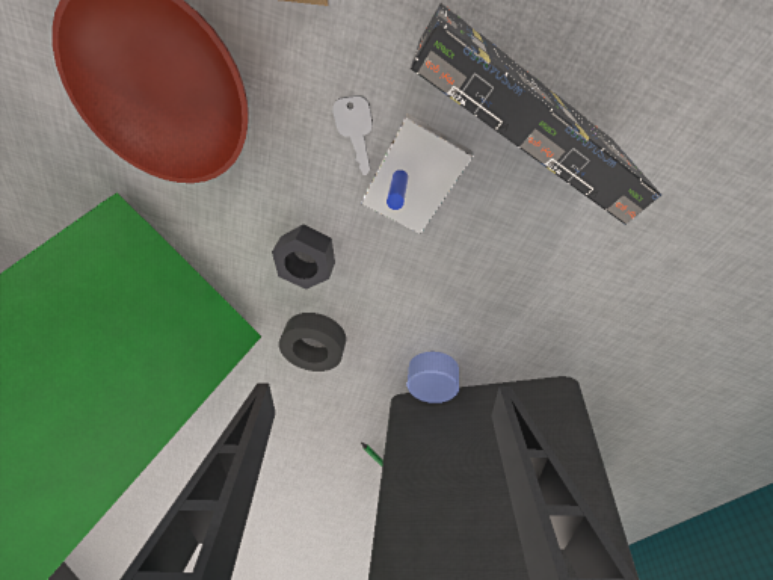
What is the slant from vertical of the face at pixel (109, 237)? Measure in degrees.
29

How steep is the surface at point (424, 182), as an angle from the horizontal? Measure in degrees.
0

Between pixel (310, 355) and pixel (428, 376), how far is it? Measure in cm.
11

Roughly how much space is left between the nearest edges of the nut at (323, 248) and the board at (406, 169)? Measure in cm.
4

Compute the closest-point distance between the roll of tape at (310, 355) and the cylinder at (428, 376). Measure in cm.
6

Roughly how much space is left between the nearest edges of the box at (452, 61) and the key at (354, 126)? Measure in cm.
4

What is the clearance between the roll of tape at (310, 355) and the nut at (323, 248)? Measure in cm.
4

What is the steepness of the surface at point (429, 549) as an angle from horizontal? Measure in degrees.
90

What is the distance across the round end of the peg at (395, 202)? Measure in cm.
1

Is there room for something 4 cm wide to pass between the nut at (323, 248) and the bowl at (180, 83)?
yes

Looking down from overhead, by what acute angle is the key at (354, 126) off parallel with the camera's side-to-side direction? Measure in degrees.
81

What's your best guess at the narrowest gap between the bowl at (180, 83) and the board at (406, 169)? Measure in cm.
8

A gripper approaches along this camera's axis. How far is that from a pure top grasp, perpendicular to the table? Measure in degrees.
41

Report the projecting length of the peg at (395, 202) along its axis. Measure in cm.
3

